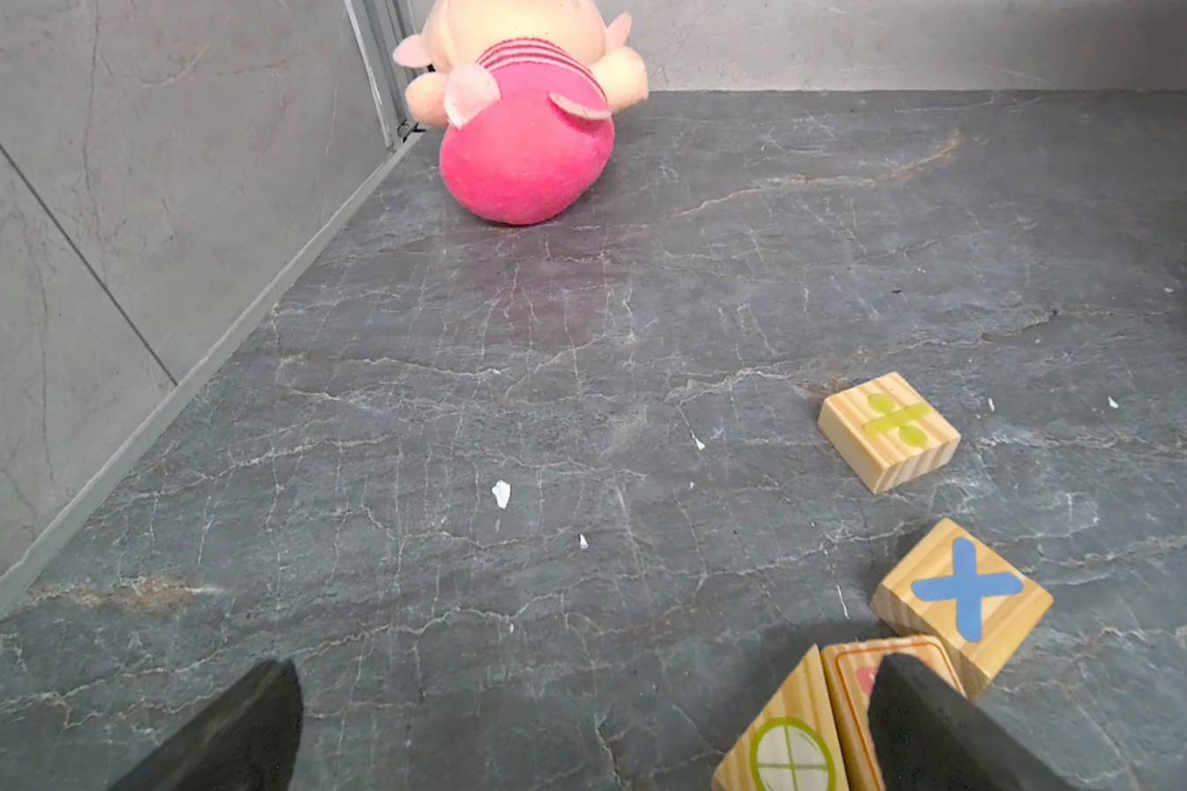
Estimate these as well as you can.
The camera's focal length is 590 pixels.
- the yellow block seen at (889, 431) grasp width (mm): 32
- the yellow block seen at (889, 431) distance from viewpoint (mm): 189
